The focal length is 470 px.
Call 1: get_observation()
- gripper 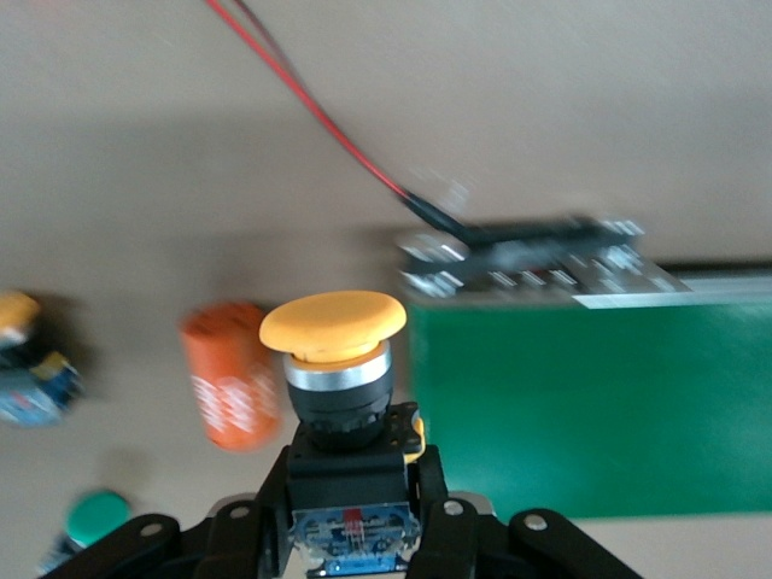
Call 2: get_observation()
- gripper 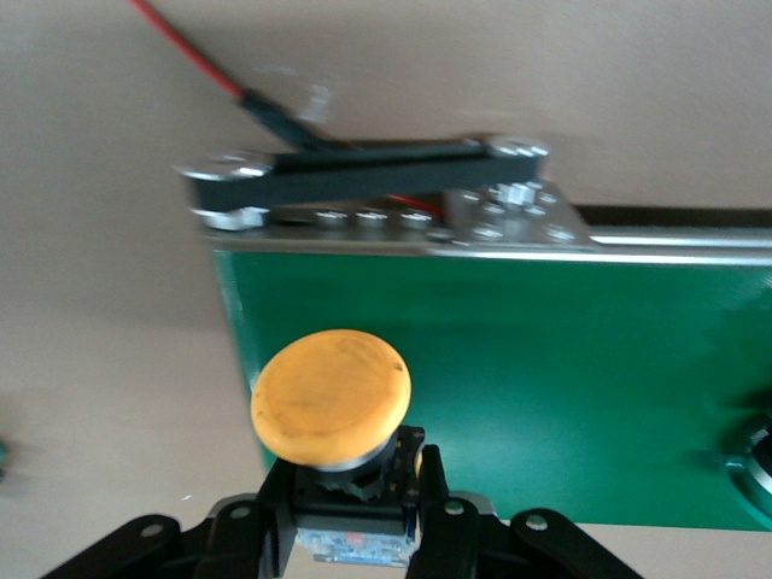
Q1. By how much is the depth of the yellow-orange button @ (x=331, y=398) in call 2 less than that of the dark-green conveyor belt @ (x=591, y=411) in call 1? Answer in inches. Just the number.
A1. 5.3

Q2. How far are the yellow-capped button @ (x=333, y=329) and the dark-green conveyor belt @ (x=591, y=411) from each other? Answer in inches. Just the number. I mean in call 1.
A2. 7.2

